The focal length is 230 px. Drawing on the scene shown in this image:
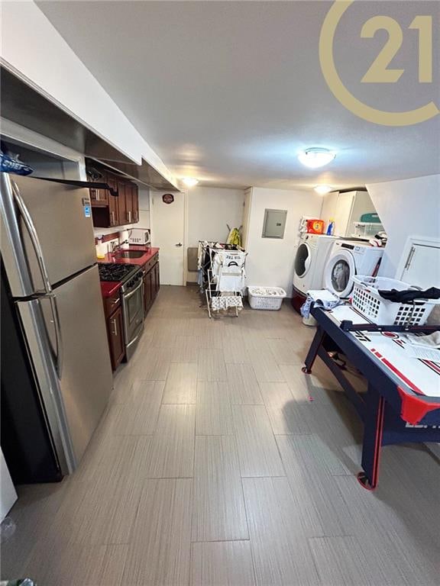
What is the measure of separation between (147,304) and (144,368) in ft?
4.44

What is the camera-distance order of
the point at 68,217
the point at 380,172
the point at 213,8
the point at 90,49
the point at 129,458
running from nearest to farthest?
the point at 213,8
the point at 90,49
the point at 68,217
the point at 129,458
the point at 380,172

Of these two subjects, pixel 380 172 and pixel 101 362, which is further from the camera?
pixel 380 172

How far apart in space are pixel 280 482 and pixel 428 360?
125 centimetres

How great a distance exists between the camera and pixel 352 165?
2307 mm

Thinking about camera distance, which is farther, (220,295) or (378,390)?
(220,295)

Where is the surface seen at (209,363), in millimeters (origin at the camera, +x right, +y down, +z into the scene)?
(-122, 834, 2688)

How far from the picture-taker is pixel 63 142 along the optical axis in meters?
1.61

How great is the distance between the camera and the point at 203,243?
4.45 meters

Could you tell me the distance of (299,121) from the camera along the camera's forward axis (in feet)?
4.62

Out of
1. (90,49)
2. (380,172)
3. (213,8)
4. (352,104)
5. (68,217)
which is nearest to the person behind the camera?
(213,8)

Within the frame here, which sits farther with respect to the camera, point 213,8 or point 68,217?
point 68,217

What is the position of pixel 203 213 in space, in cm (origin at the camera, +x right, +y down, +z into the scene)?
(-37, -179, 511)

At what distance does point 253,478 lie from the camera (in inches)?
60.2

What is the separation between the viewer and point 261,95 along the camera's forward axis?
1150 mm

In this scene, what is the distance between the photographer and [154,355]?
277 cm

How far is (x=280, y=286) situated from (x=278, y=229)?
1.20 m

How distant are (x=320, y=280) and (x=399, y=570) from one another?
3.35m

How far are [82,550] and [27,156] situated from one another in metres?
2.61

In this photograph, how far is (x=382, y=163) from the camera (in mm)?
2164

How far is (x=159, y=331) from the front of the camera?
132 inches

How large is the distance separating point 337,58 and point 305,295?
11.7ft

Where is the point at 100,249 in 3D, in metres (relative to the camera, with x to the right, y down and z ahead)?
(-1.71, -0.62, 3.26)
